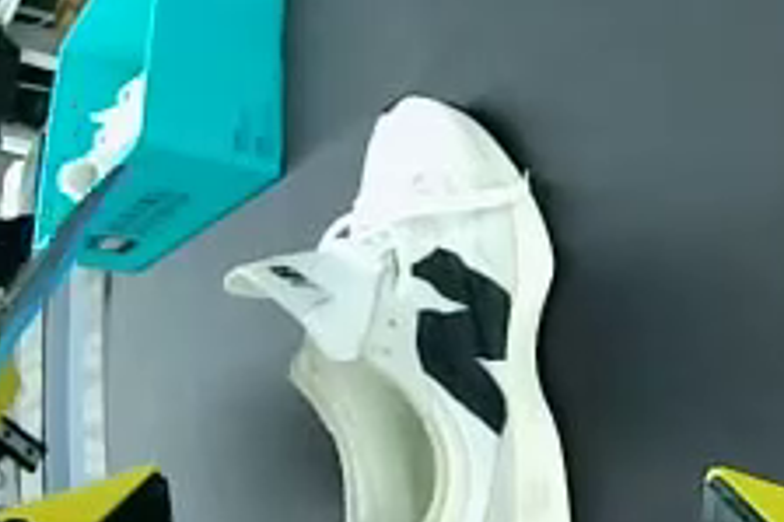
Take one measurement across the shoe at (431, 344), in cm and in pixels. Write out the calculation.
True span: about 13.8 cm
Edge pixels: (303, 392), (543, 304)
Apparent span = sqrt((543 - 303)^2 + (392 - 304)^2) = 256 px
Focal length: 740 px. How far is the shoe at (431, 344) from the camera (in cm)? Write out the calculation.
Depth = focal length * true span / apparent span = 740 * 13.8 / 256 = 39.9 cm
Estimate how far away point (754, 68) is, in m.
0.336
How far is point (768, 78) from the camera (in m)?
0.330
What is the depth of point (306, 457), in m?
0.549
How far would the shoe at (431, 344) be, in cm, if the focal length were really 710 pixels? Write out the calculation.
Depth = focal length * true span / apparent span = 710 * 13.8 / 256 = 38.3 cm
